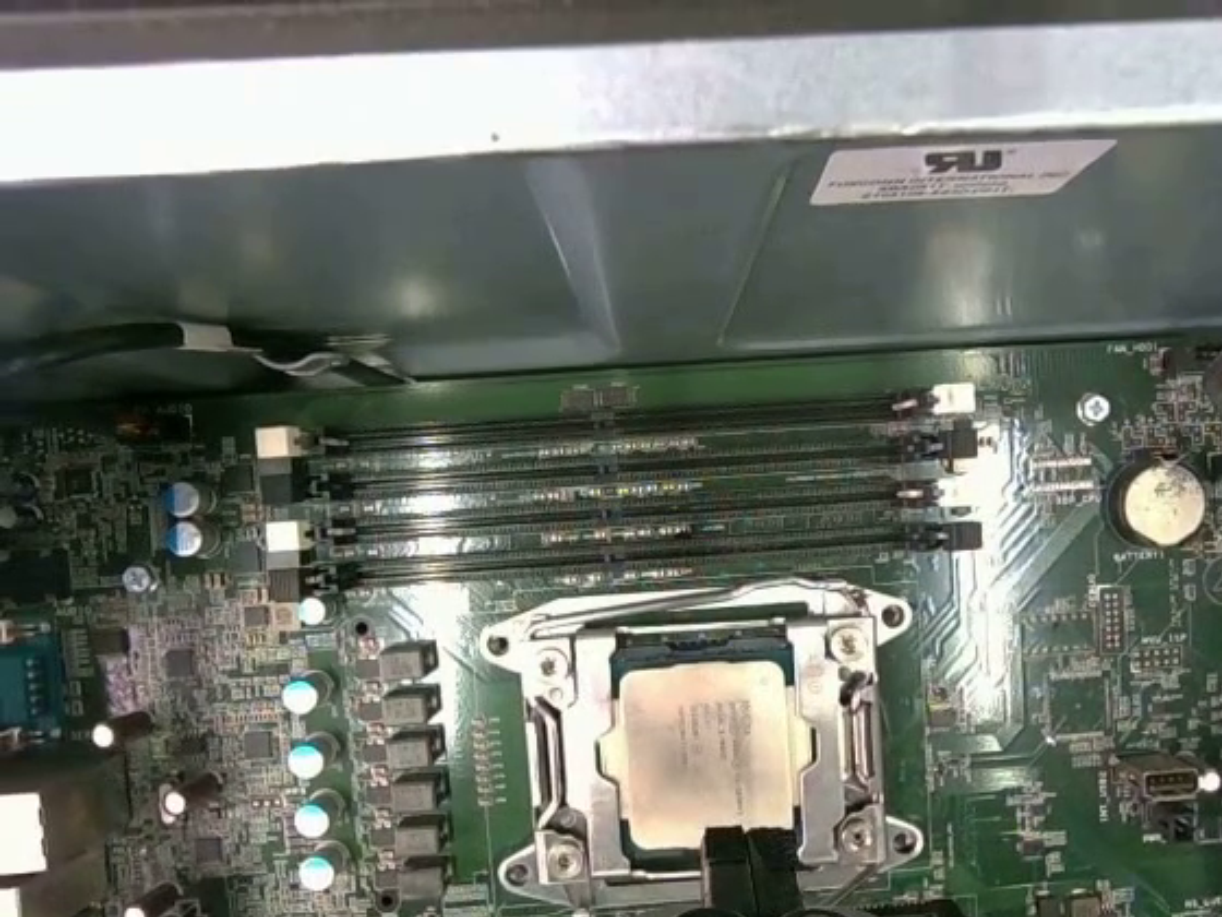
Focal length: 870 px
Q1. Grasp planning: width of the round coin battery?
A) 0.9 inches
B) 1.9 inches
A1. A) 0.9 inches

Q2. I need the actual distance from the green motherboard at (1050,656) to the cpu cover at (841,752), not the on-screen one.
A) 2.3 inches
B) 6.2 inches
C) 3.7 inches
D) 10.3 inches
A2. A) 2.3 inches

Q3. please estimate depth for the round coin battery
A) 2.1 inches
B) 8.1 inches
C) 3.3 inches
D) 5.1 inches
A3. B) 8.1 inches

